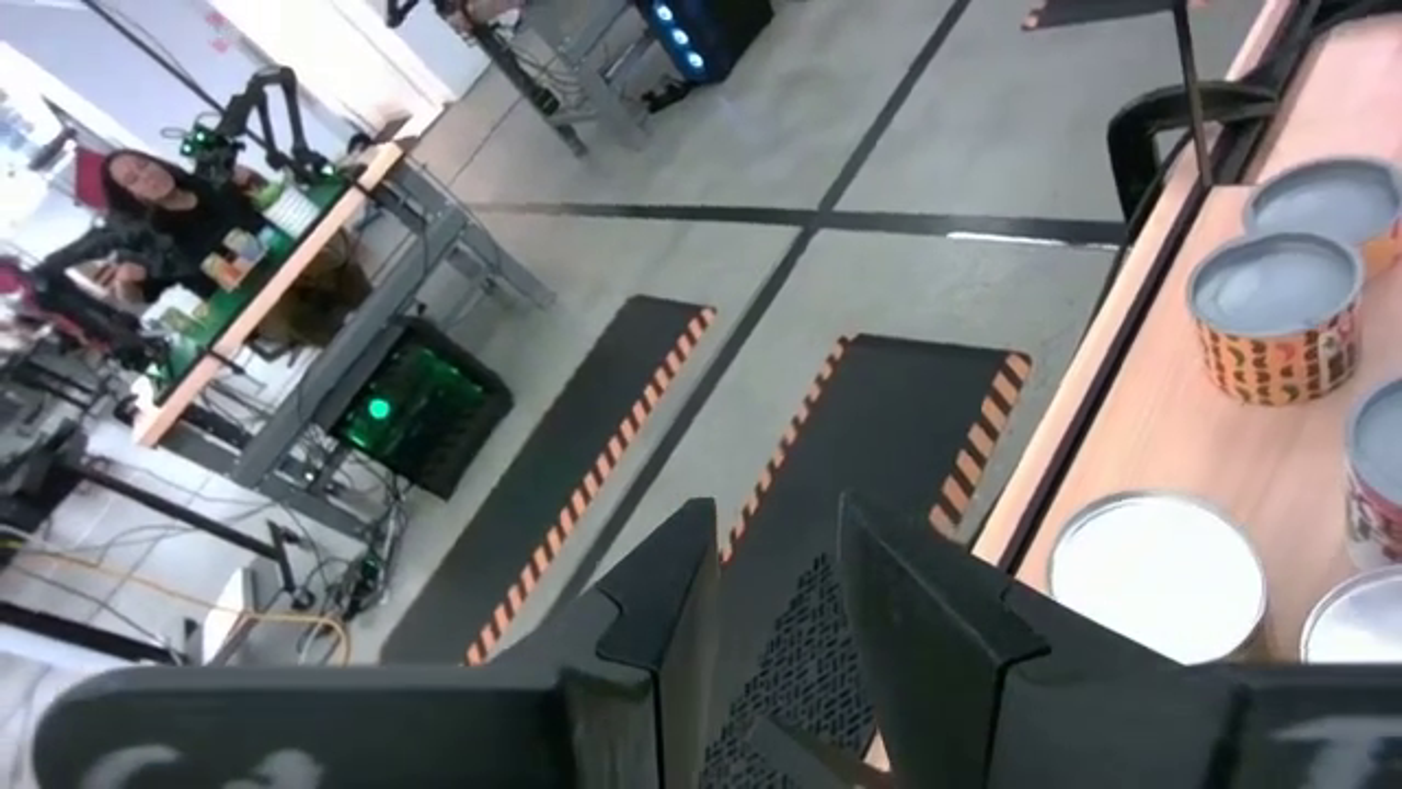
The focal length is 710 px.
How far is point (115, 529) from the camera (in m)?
3.011
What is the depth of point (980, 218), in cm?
182.5
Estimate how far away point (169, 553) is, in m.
3.097
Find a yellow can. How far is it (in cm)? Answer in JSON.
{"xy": [1278, 283], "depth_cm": 32.7}
